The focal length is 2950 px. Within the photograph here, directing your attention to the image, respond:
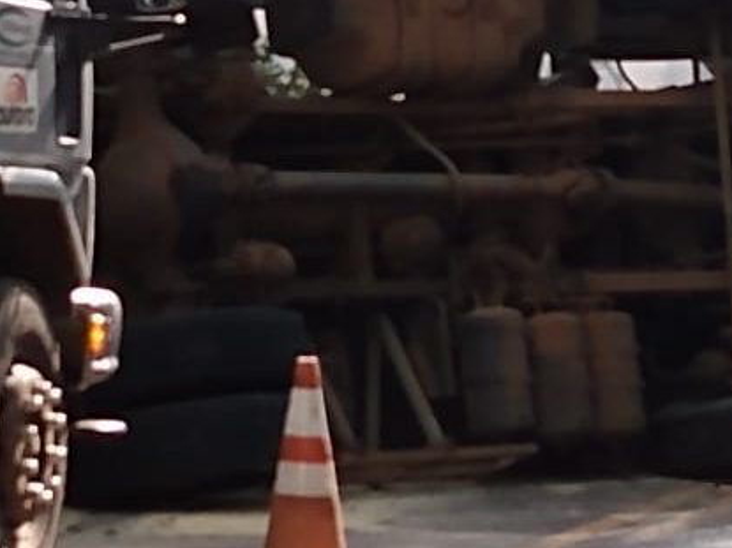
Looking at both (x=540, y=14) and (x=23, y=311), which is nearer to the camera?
(x=23, y=311)

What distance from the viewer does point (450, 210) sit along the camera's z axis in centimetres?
1269

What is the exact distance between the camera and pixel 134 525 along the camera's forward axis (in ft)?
36.1

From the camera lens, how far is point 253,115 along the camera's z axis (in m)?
12.2

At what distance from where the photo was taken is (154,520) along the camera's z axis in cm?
1113

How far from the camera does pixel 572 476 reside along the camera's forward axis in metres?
12.7

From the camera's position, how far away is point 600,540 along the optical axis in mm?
10501

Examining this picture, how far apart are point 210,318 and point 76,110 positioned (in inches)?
81.1

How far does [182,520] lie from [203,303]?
1122 millimetres

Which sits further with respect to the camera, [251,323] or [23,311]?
[251,323]

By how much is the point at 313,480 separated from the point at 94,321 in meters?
0.89

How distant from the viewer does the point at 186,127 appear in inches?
475

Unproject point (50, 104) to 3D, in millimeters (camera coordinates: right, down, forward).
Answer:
(-962, -517, 9063)

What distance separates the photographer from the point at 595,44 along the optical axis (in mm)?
13145

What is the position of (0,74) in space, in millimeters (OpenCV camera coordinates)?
(-1059, -580, 8636)

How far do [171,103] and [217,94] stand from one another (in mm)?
189

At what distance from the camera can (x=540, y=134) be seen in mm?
12940

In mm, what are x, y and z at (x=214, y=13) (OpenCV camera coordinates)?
(-587, -1010, 11443)

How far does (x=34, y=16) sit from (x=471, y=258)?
420 centimetres

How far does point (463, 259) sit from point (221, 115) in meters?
1.37
